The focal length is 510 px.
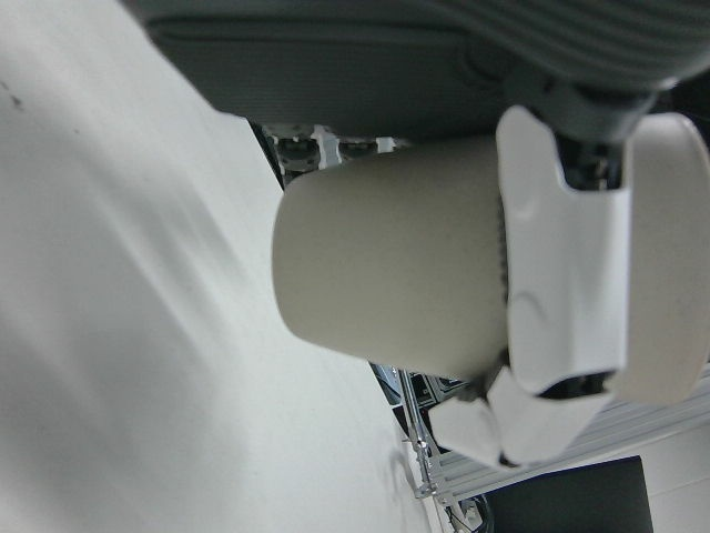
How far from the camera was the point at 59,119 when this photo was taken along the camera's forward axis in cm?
20.8

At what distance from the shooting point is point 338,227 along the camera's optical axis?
0.378 feet

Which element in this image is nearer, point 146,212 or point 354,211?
point 354,211

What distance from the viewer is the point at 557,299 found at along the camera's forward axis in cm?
8.0

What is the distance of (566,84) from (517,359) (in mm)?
45

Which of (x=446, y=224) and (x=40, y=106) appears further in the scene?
(x=40, y=106)

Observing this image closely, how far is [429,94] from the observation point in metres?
0.09

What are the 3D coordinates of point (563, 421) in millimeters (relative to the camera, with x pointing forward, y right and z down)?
(91, 37, 28)

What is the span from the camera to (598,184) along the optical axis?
76 mm

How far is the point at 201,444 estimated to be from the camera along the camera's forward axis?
0.735ft

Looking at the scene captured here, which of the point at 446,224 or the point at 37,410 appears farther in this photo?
the point at 37,410

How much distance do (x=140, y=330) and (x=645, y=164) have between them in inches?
7.40

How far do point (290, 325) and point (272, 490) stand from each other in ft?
0.60

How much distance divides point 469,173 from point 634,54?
44mm

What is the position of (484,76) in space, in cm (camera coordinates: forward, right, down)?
(8.4, 2.1, -3.1)

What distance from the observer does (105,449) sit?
170mm

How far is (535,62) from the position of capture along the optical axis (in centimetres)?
6.7
